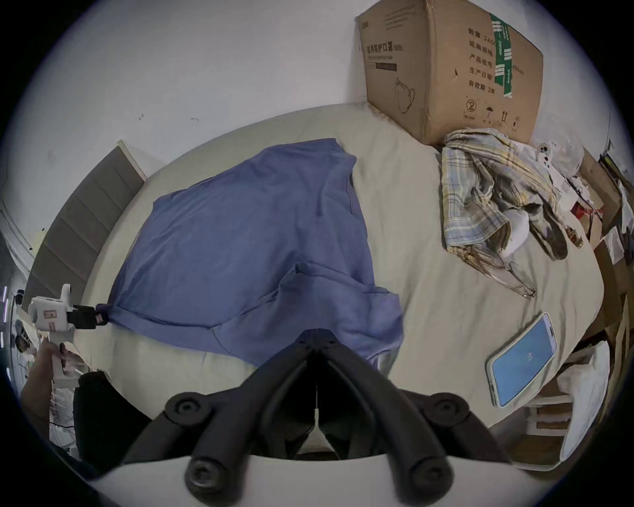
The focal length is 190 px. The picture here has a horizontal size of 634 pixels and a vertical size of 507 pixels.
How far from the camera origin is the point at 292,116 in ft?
2.357

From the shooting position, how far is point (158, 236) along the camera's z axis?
388mm

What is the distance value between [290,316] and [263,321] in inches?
1.43

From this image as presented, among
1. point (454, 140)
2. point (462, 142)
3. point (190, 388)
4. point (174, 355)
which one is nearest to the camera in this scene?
point (190, 388)

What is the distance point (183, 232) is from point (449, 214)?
1.765 ft

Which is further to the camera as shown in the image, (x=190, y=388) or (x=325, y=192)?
(x=325, y=192)

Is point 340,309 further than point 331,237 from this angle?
No

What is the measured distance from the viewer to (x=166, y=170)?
2.547ft

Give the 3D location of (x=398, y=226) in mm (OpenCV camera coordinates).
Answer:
(125, -42, 269)

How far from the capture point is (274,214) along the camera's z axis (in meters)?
0.326

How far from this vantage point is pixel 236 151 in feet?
1.889

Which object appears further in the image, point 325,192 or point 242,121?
point 242,121

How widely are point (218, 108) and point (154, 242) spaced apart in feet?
2.677

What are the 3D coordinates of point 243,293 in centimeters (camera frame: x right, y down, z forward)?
(-10.4, 5.7, 24.8)

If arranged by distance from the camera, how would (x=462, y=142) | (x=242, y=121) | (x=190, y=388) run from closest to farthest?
1. (x=190, y=388)
2. (x=462, y=142)
3. (x=242, y=121)

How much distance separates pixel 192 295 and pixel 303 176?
31.4 centimetres

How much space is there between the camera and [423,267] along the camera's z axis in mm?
225

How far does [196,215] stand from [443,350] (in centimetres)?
53.1

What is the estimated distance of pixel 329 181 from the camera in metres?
0.350

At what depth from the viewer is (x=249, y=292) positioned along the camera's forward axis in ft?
0.811

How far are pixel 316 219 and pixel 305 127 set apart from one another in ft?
1.605

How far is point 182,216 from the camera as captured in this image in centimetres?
40.6

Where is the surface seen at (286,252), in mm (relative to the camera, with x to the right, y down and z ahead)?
(-45, -2, 273)
